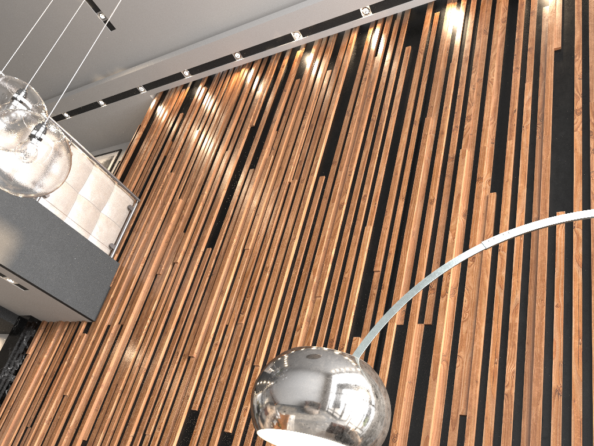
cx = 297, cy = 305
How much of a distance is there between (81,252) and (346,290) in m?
2.47

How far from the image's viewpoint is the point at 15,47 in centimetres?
635

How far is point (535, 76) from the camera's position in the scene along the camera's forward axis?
350 centimetres

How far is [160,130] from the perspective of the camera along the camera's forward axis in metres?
5.73

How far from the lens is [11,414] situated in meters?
4.40

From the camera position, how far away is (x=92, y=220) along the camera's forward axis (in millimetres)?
4602

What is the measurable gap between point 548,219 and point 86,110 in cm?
686

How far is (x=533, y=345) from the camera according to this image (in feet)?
8.52

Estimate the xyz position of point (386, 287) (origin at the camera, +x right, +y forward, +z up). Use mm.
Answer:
(559, 3185, 116)

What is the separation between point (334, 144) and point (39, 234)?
2.50 m

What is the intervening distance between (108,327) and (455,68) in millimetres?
3522

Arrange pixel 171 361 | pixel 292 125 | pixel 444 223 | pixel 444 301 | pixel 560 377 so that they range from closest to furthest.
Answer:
1. pixel 560 377
2. pixel 444 301
3. pixel 444 223
4. pixel 171 361
5. pixel 292 125

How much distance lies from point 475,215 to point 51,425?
358cm

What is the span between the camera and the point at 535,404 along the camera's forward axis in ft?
7.99

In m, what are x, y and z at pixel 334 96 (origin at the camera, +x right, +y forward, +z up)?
(0.33, 4.44, 1.83)

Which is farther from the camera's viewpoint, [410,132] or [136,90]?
[136,90]

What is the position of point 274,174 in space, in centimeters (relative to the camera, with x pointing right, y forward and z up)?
(-19, 432, 112)

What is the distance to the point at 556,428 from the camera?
2.36m

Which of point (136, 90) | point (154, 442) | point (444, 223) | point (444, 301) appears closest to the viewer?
point (444, 301)

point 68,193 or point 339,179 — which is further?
point 68,193

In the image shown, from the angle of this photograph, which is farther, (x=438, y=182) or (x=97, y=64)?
(x=97, y=64)

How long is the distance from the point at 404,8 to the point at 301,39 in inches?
41.0

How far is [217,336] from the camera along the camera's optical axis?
3.69m
